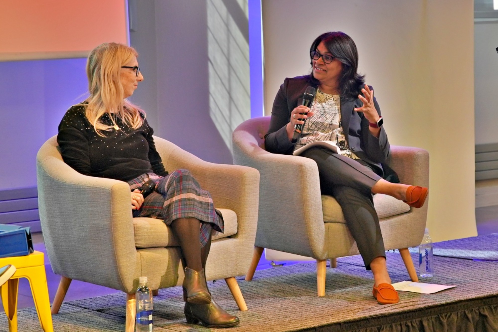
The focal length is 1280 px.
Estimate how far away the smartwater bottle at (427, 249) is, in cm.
715.6
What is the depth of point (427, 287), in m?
6.348
